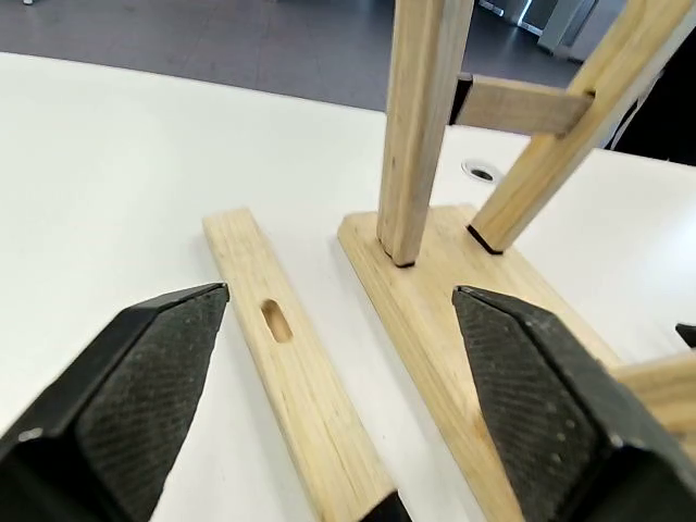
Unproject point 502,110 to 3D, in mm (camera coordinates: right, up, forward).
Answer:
(84, 91, 178)

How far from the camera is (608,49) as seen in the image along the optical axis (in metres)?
0.18

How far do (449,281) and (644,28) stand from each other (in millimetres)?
169

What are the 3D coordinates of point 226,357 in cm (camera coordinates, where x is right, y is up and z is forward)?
(-7.2, -4.7, 19.6)

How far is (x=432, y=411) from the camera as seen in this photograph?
196 millimetres

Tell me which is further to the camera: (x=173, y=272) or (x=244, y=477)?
(x=173, y=272)

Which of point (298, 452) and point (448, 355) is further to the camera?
point (448, 355)

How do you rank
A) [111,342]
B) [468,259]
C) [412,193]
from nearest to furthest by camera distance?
[111,342]
[412,193]
[468,259]

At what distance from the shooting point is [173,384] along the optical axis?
7.2 centimetres

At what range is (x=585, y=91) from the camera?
195 millimetres

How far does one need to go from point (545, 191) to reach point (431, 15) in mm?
148

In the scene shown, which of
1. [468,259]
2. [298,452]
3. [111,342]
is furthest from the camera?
[468,259]

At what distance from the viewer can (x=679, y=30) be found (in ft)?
0.51

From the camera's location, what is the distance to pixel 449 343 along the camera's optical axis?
0.671ft

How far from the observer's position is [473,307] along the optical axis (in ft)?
0.29

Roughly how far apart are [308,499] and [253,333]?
0.09 metres

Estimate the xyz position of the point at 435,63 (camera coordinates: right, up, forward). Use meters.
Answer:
(0.039, 0.094, 0.145)

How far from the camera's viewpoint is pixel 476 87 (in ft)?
0.54

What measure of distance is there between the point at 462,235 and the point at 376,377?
14.9 centimetres

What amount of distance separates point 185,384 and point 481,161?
1.528ft

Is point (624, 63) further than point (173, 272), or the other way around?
point (173, 272)

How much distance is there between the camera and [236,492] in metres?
0.15

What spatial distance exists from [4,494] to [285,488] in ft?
0.46
